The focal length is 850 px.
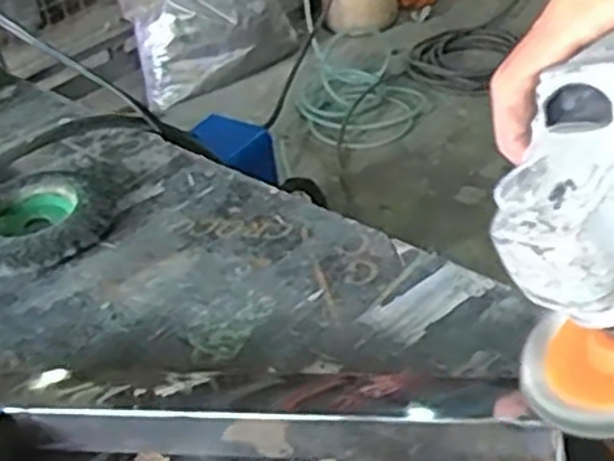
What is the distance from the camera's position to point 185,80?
2.252m

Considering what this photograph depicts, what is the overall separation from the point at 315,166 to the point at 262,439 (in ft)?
5.079

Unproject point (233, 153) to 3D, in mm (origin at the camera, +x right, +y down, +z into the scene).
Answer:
(-125, -132, 1443)

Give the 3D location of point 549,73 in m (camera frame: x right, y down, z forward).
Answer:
(0.087, -0.056, 0.305)

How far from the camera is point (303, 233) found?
46.8 centimetres

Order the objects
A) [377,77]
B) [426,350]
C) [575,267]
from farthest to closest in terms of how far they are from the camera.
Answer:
[377,77], [426,350], [575,267]

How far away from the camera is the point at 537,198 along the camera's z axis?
11.32 inches

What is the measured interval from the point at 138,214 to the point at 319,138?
4.962 ft

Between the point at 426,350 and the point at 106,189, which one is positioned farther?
the point at 106,189

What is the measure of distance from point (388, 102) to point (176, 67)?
574mm

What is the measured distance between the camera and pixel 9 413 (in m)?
0.352

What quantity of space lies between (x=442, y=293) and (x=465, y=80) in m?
1.755

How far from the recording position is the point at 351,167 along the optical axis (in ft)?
6.154

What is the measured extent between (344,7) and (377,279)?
1.899m

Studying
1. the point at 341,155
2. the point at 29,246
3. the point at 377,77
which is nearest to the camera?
the point at 29,246

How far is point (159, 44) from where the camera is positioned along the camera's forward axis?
220.4 cm

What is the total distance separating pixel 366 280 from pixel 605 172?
18.0 cm

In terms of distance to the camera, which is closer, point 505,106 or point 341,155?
point 505,106

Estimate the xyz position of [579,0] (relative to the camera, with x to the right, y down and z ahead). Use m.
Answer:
(0.096, -0.081, 0.300)

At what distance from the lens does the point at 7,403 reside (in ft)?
1.156

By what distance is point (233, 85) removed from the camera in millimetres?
2282

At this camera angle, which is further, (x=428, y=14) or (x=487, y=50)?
(x=428, y=14)

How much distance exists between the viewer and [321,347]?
396 millimetres
